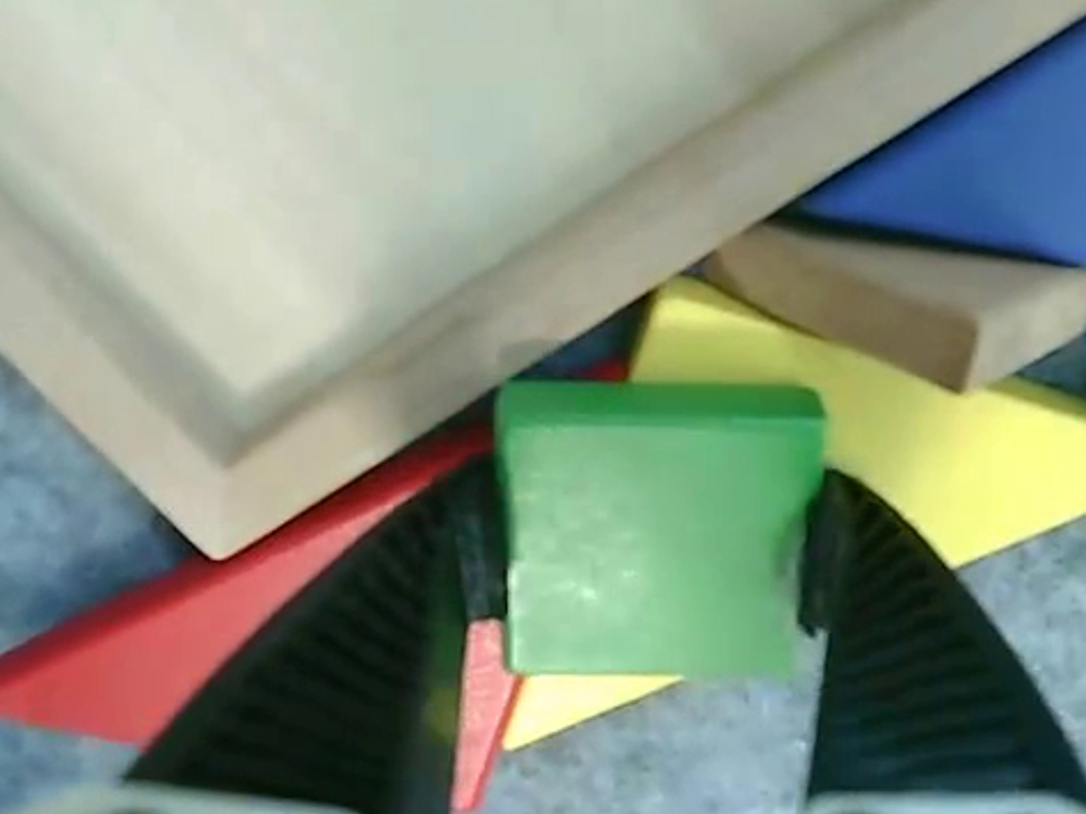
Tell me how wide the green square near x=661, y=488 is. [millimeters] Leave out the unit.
32
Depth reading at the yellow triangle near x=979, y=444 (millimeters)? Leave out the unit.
119
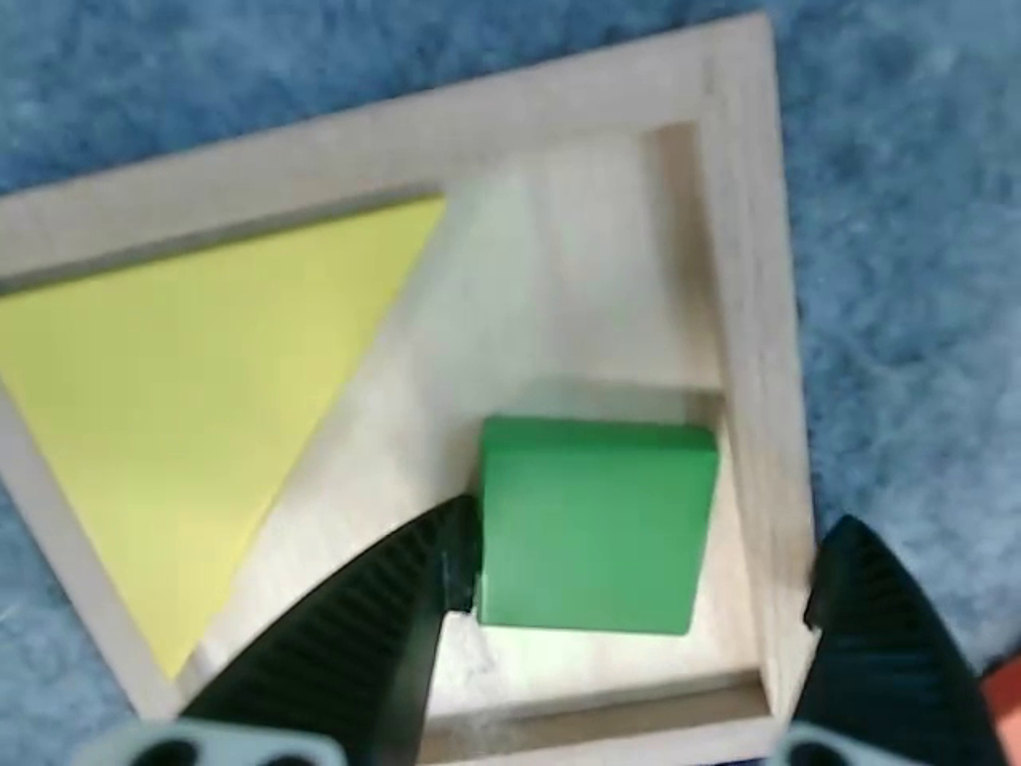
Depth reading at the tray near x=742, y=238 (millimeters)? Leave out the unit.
90
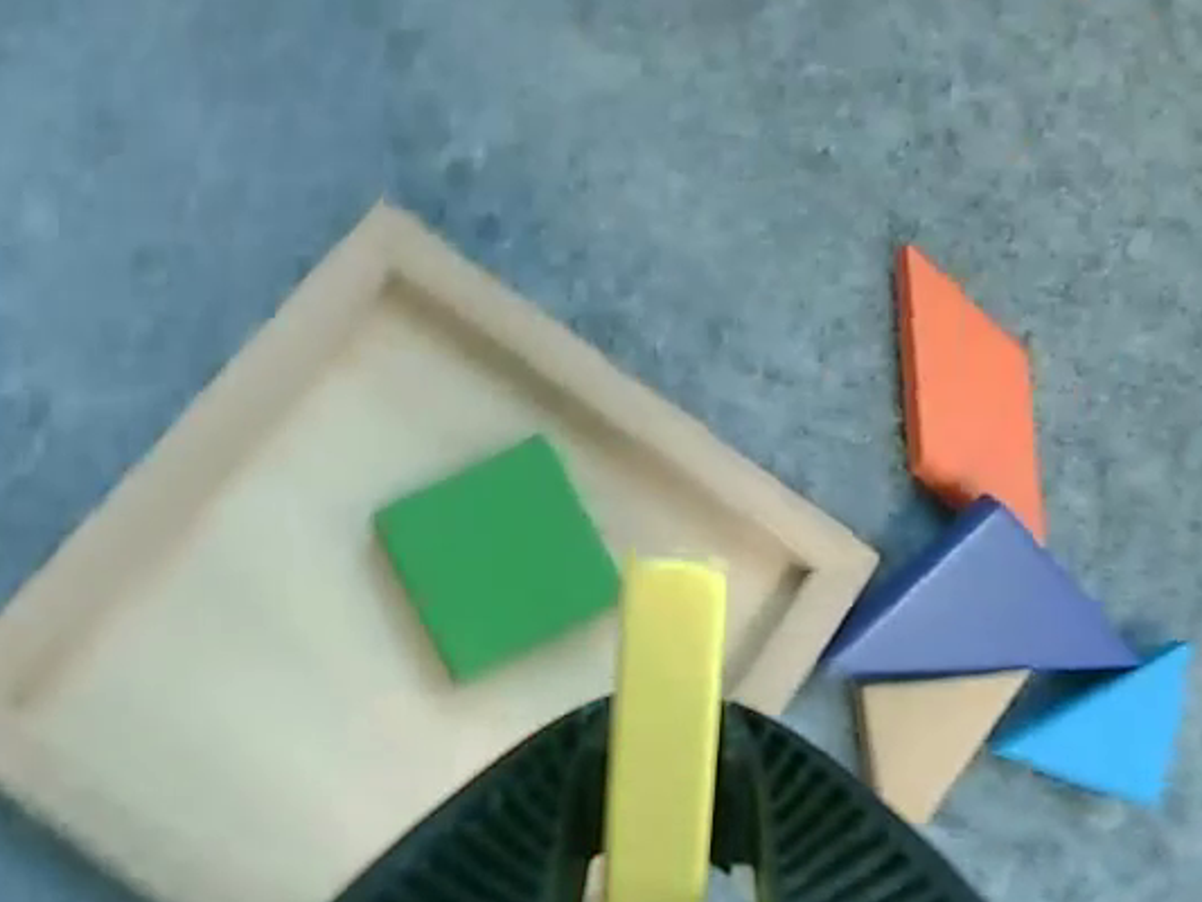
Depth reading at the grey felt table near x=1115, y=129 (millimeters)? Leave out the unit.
241
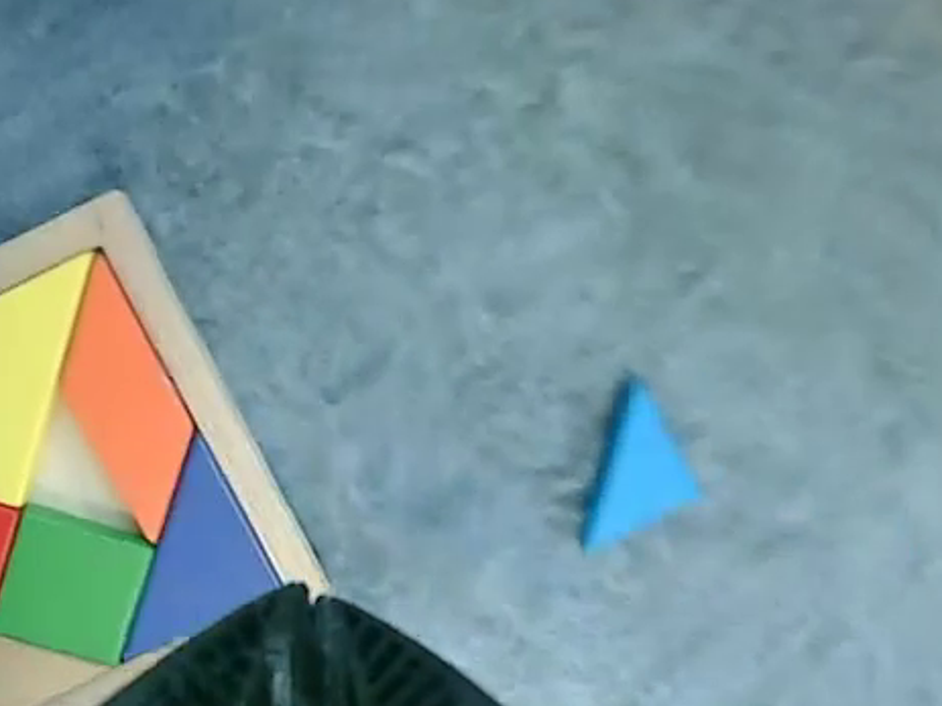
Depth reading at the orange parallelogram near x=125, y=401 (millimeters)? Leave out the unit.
234
